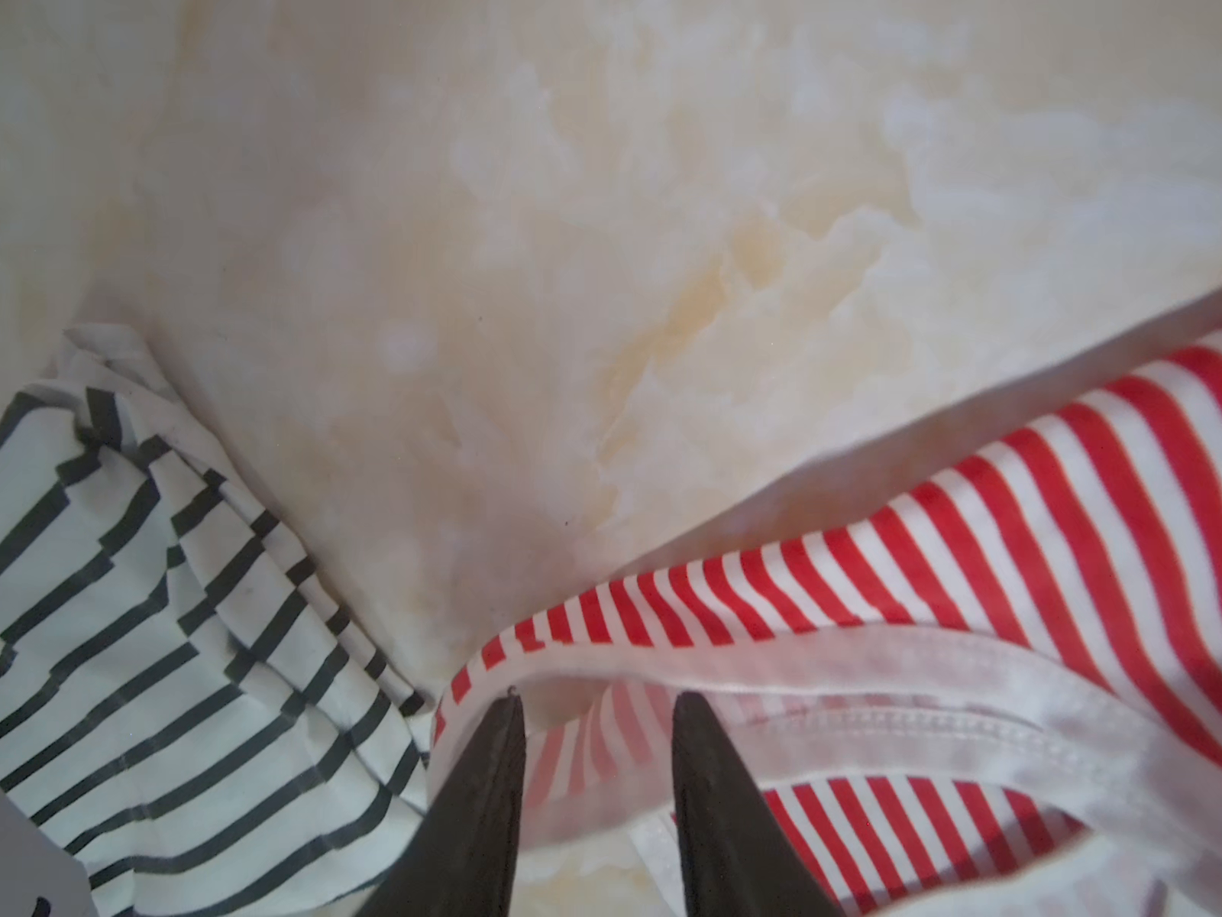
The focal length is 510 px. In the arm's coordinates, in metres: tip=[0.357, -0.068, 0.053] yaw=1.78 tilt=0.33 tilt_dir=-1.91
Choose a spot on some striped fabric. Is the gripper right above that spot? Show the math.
Striped fabric: at (1111, 542)
Spot straight below the gripper: (620, 630)
Offset right in the image ≈ 0.092 m
Offset up in the image ≈ 0.032 m
Image right, in the arm's axes = (cos(yaw), sin(yaw)) = (cos(1.78), sin(1.78)) = (-0.208, 0.978)
Image up, in the arm's axes = (-sin(yaw), cos(yaw)) = (-0.978, -0.208)
Move = offset right * image right + offset up * image up = 0.092 * (-0.208, 0.978) + 0.032 * (-0.978, -0.208) = (-0.050, 0.083) m
Target = tip + move = (0.357, -0.068) + (-0.050, 0.083) = (0.307, 0.015) m
Distance to move = sqrt((-0.050)^2 + 0.083^2) = 0.097 m
Lined up (within 0.02 m)? 0.097 >= 0.02, so no
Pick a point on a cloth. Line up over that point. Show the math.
Cloth: at (143, 663)
Spot straight below the gripper: (620, 630)
Offset right in the image ≈ -0.146 m
Offset up in the image ≈ -0.029 m
Image right, in the arm's axes = (cos(yaw), sin(yaw)) = (cos(1.78), sin(1.78)) = (-0.208, 0.978)
Image up, in the arm's axes = (-sin(yaw), cos(yaw)) = (-0.978, -0.208)
Move = offset right * image right + offset up * image up = -0.146 * (-0.208, 0.978) + (-0.029) * (-0.978, -0.208) = (0.059, -0.137) m
Target = tip + move = (0.357, -0.068) + (0.059, -0.137) = (0.416, -0.205) m
Distance to move = sqrt(0.059^2 + (-0.137)^2) = 0.149 m
Lined up already (within 0.02 m)? 0.149 >= 0.02, so no
